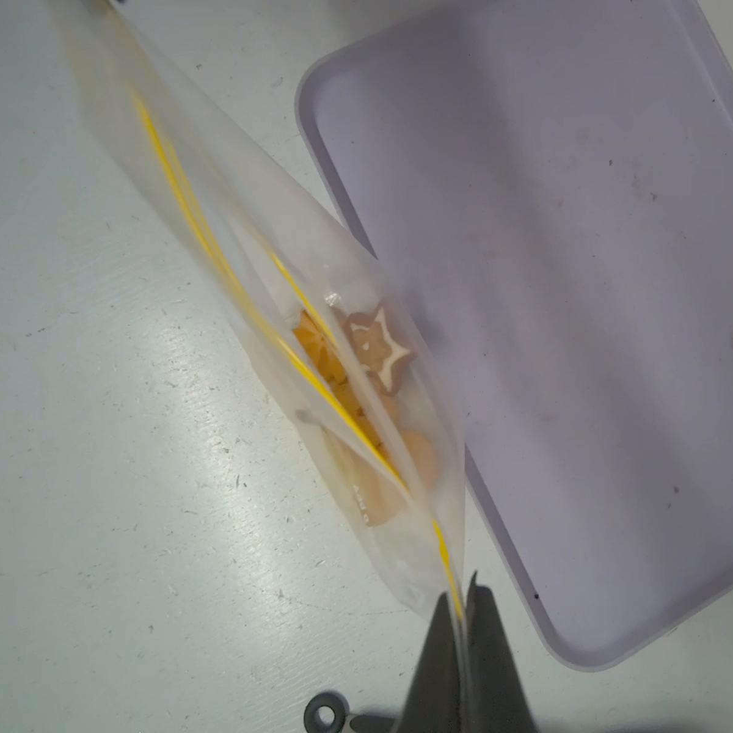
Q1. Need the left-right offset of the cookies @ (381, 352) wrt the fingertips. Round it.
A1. 3 centimeters to the left

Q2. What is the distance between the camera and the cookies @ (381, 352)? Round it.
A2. 25 centimeters

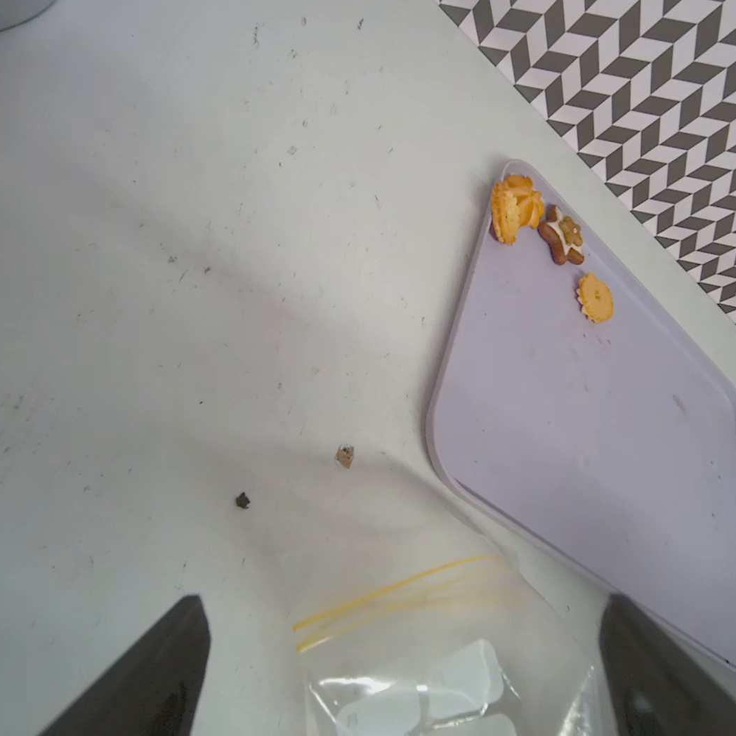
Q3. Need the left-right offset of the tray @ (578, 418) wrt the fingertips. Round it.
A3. 16 centimeters to the right

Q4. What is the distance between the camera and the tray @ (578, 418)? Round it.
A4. 37 centimeters

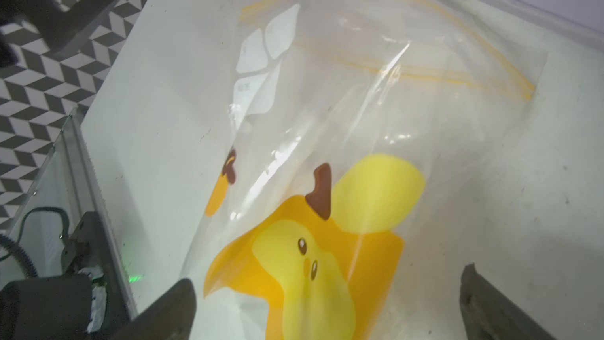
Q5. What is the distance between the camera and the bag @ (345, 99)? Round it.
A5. 17 centimeters

